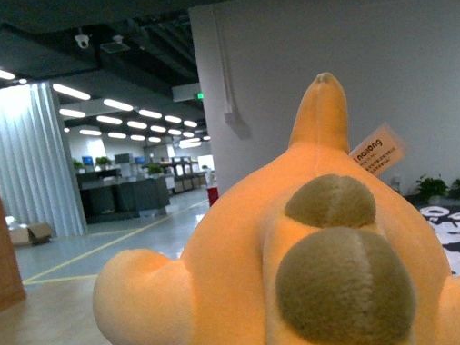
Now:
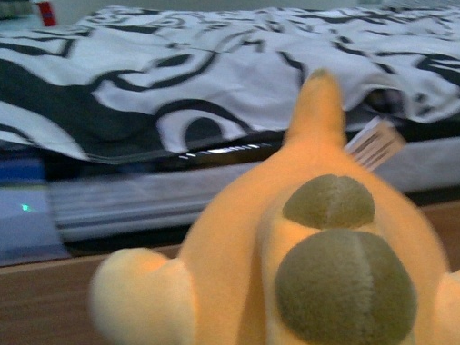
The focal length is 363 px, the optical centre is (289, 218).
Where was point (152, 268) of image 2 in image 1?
moved
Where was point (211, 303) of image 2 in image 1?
moved
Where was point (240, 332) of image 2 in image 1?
moved
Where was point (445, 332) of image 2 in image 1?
moved
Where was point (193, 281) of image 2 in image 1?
moved
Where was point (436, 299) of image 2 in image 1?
moved
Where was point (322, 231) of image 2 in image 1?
moved
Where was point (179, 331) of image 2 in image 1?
moved
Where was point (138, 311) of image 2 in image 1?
moved
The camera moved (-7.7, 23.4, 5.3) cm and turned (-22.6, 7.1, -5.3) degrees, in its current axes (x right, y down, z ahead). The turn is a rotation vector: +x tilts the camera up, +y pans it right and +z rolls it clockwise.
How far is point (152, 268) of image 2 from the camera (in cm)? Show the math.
In image 1: it moved, so can't triangulate
Depth: about 14.3 cm
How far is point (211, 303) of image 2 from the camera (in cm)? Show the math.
In image 1: it moved, so can't triangulate
Depth: about 12.4 cm
